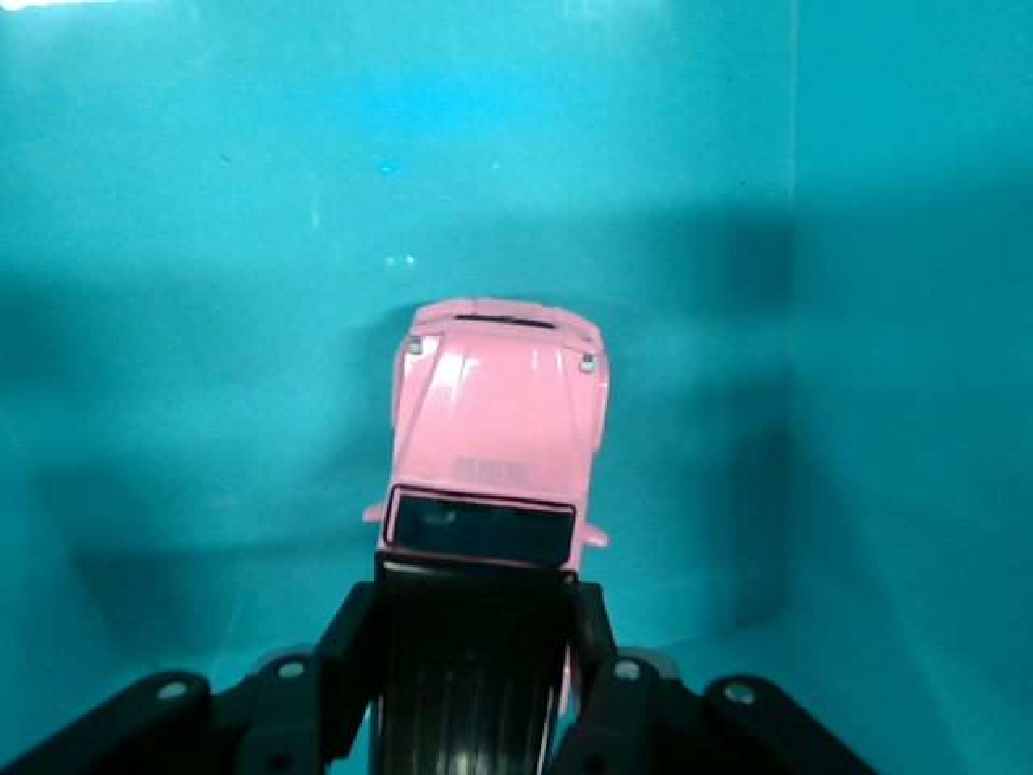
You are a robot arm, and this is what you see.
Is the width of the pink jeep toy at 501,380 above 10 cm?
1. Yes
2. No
2
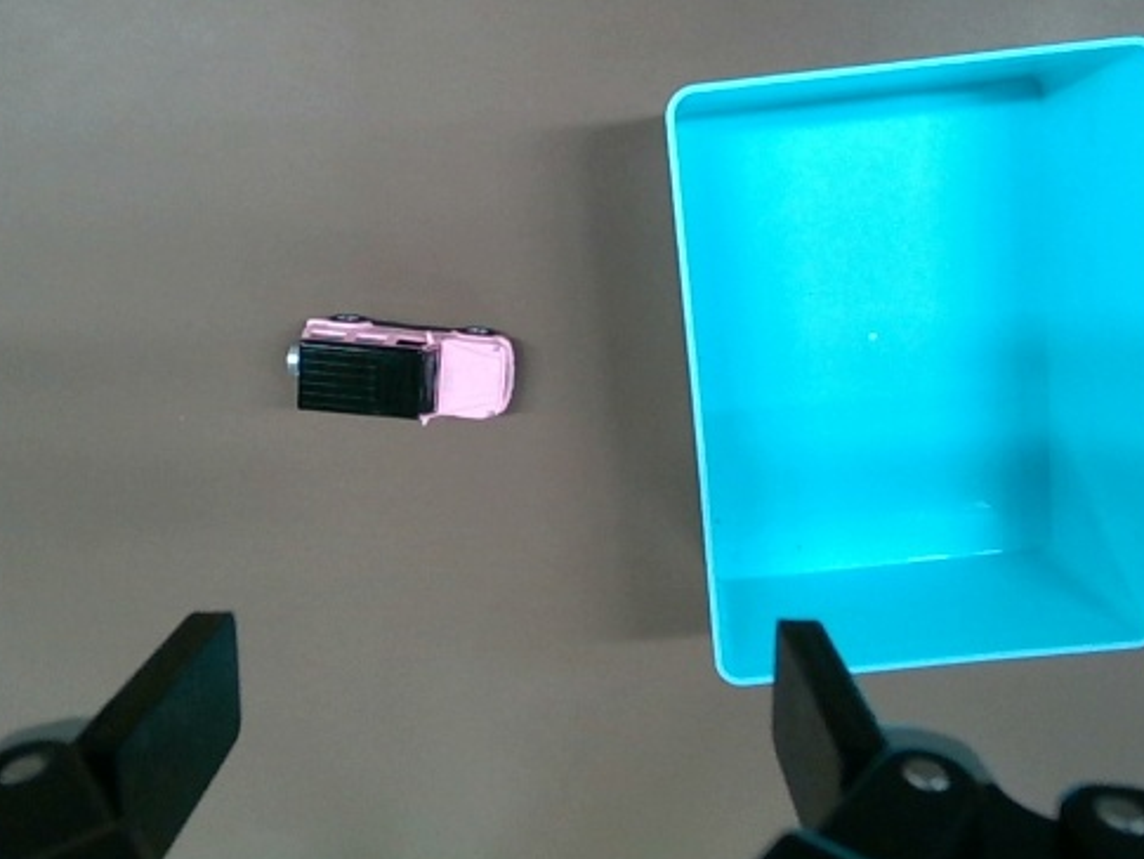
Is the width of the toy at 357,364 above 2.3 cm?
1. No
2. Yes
2
